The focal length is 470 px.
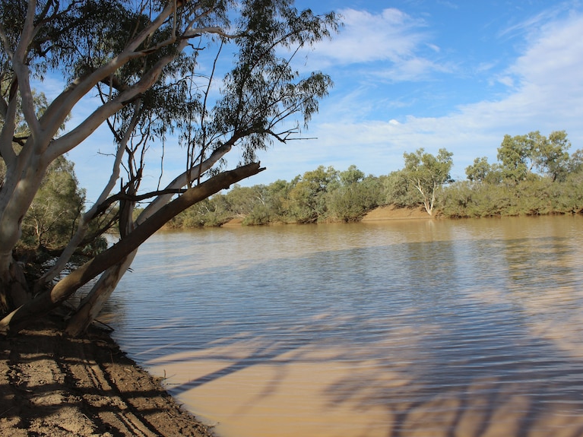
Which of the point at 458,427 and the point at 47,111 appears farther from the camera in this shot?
the point at 47,111

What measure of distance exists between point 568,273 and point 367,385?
22.1ft

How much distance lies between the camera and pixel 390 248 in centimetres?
1654

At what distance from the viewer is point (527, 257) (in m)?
11.7

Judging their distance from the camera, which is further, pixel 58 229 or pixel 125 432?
pixel 58 229

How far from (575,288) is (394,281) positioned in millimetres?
3186

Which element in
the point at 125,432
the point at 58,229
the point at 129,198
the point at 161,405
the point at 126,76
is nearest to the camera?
the point at 125,432

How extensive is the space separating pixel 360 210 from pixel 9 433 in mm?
42753

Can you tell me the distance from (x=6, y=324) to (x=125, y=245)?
59.4 inches

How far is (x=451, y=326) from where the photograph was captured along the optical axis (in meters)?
5.61

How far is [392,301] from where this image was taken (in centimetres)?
747

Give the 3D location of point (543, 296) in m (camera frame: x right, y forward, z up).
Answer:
(3.84, 7.02, -1.18)

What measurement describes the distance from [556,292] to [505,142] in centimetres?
4087

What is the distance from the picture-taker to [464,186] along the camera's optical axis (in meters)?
38.7

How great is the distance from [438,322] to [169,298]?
5.21 meters

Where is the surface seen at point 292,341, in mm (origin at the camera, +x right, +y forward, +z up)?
(10, 5419, -1429)

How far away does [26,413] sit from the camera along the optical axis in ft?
9.12

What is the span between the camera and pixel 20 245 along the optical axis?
9481mm

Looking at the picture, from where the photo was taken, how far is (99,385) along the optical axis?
3.60 m

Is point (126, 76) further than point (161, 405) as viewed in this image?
Yes

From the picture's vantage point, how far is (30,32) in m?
4.84

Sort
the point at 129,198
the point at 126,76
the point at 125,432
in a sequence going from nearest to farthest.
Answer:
the point at 125,432 < the point at 129,198 < the point at 126,76

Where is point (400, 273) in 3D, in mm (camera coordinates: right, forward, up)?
(2440, 10358, -1237)
